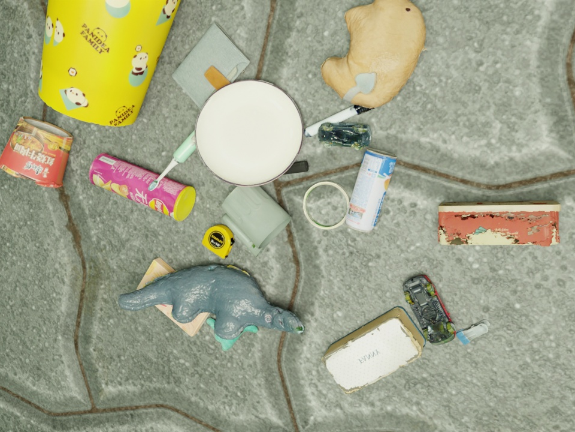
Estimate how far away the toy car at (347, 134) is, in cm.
93.0
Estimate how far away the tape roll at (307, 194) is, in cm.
97.7
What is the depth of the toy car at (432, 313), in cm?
92.2
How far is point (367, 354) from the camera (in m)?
0.936
